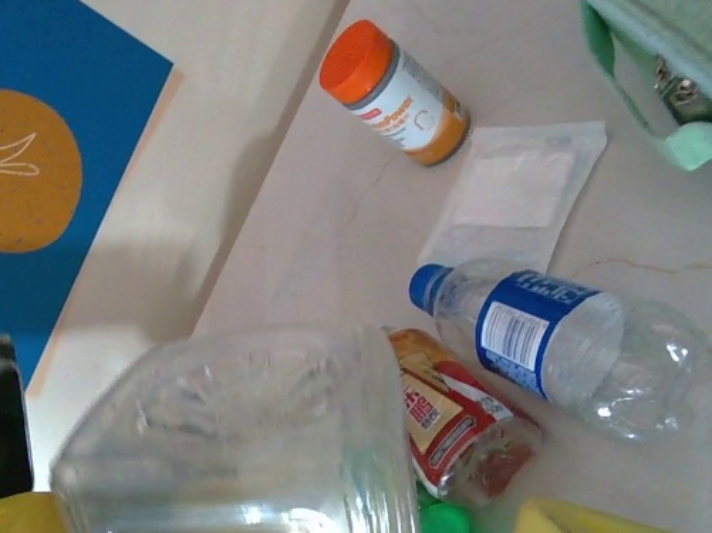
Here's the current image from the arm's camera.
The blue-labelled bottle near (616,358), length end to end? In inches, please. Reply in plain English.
The longest side of the blue-labelled bottle near (616,358) is approximately 6.0 inches.
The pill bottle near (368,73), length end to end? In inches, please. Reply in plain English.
The longest side of the pill bottle near (368,73) is approximately 4.6 inches.
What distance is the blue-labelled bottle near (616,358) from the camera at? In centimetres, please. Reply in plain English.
The camera is separated from the blue-labelled bottle near (616,358) by 22.5 centimetres.
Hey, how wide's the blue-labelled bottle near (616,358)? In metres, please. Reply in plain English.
To fit around the blue-labelled bottle near (616,358), the fingers should spread 0.054 metres.
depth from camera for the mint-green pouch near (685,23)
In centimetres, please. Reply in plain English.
The mint-green pouch near (685,23) appears at a camera distance of 21.6 centimetres.
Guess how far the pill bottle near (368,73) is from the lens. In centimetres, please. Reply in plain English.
The pill bottle near (368,73) sits 35.7 centimetres from the camera.
